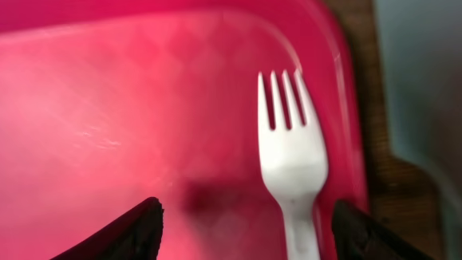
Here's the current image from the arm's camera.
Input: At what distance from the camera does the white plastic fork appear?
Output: Along the camera's viewing axis, the white plastic fork is 101 mm out.
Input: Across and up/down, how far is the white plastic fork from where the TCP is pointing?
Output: To aim the arm at the white plastic fork, jog it 17 mm right and 12 mm up.
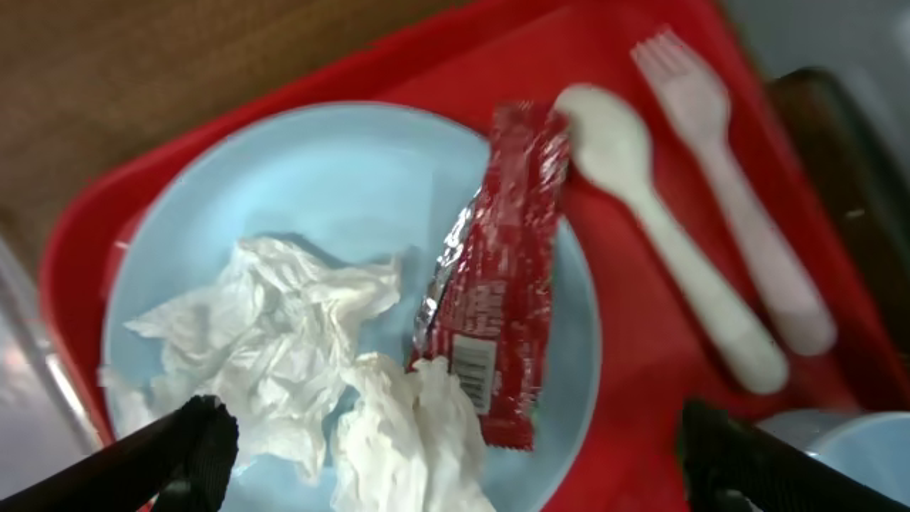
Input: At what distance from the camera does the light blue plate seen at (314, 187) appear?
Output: Along the camera's viewing axis, the light blue plate is 189 mm out.
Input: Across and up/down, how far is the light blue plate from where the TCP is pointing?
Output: To aim the arm at the light blue plate, jog it 58 mm left and 15 mm up.
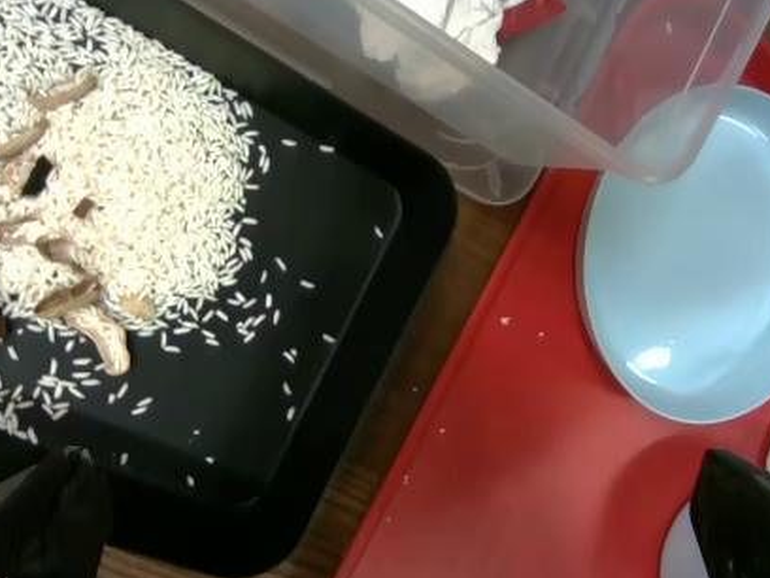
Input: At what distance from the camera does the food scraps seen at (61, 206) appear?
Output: Along the camera's viewing axis, the food scraps seen at (61, 206) are 235 mm out.
